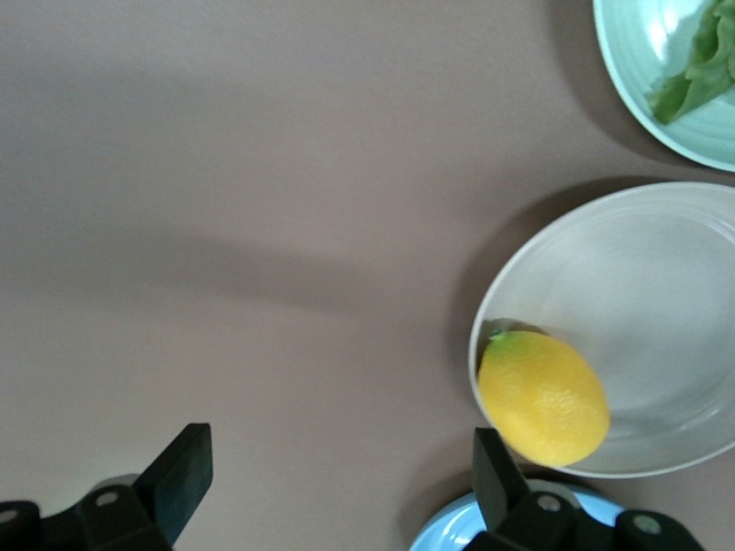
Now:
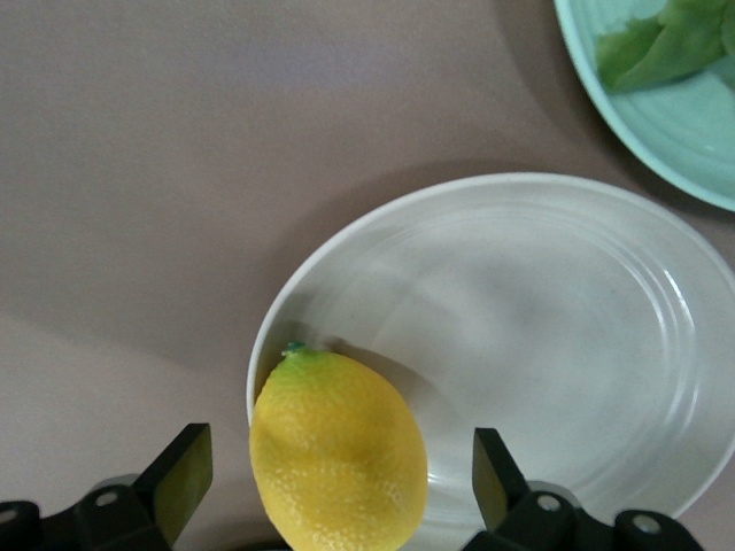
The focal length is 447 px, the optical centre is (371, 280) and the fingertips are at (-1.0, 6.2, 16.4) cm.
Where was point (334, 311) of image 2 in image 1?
[510, 304]
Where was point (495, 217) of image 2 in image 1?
[606, 217]
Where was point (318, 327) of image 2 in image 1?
[502, 318]
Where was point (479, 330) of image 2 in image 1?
[610, 292]
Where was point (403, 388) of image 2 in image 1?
[566, 344]
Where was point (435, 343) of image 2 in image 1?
[581, 309]
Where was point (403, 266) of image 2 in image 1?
[549, 264]
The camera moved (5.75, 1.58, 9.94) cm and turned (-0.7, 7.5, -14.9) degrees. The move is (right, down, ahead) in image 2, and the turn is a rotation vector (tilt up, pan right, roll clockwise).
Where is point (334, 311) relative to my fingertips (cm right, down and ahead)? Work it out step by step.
In image 1: (510, 304)
Lens distortion: small
Corrected for the turn = (510, 304) rotated by (0.7, -7.5, 14.9) degrees = (439, 324)
Disparity in x = 439 - 334 = 105 px
Pixels from centre = 439 - 371 = 68 px
Depth = (focal length * move right - pixels from centre * move ahead) / disparity = (447 * 5.75 - 68 * 9.94) / 105 = (2570.25 - 675.92) / 105 = 1894.33 / 105 = 18.0 cm
Right of the camera = (x - centre x) * depth / focal length = (334 - 371) * 18.0 / 447 = -1.5 cm
Down from the camera = (y - centre y) * depth / focal length = (311 - 280) * 18.0 / 447 = 1.2 cm
From the fingertips = (right, down, depth) - fingertips = (-1.5, 1.2, 18.0) - (-1.0, 6.2, 16.4) = (-0.5, -5.0, 1.6) cm
Between the fingers? no
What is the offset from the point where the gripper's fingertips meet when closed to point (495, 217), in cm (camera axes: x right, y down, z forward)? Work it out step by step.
In image 1: (606, 217)
Lens distortion: small
Corrected for the turn = (606, 217) rotated by (0.7, -7.5, 14.9) degrees = (545, 267)
Disparity in x = 545 - 495 = 50 px
Pixels from centre = 545 - 371 = 174 px
Depth = (focal length * move right - pixels from centre * move ahead) / disparity = (447 * 5.75 - 174 * 9.94) / 50 = (2570.25 - 1729.56) / 50 = 840.69 / 50 = 16.8 cm
Right of the camera = (x - centre x) * depth / focal length = (495 - 371) * 16.8 / 447 = 4.7 cm
Down from the camera = (y - centre y) * depth / focal length = (217 - 280) * 16.8 / 447 = -2.4 cm
From the fingertips = (right, down, depth) - fingertips = (4.7, -2.4, 16.8) - (-1.0, 6.2, 16.4) = (5.7, -8.6, 0.4) cm
Between the fingers? no
